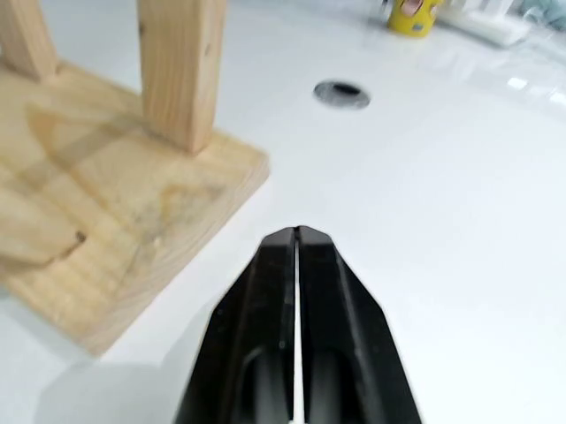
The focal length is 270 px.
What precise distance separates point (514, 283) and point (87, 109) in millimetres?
291

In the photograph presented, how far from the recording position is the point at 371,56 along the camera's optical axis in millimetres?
347

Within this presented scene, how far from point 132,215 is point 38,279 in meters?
0.045

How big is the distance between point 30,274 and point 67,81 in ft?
0.524

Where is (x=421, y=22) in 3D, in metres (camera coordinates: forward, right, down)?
(0.408, 0.202, -0.309)

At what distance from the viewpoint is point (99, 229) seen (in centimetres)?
12.8

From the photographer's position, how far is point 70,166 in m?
0.150

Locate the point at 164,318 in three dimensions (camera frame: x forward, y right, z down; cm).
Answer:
(12.3, -5.7, 4.3)

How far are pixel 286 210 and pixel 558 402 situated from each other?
0.164m

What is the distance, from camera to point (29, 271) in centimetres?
11.4

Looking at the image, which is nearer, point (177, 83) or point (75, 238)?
point (75, 238)

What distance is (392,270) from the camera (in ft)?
0.500

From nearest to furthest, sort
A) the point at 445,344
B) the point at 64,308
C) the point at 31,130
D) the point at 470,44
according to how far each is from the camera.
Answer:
the point at 64,308
the point at 445,344
the point at 31,130
the point at 470,44

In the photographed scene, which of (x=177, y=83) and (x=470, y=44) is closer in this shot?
(x=177, y=83)

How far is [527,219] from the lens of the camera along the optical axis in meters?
0.191

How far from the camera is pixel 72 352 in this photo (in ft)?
0.367

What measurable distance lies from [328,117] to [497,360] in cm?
20.9

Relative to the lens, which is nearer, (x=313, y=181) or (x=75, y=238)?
(x=75, y=238)

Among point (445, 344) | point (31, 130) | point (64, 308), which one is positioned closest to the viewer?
point (64, 308)

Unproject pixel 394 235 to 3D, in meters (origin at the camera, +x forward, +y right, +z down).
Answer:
(0.169, 0.067, 0.007)

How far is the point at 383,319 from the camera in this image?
0.063m

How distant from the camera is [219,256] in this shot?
0.146 m

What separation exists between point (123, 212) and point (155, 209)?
0.59 inches
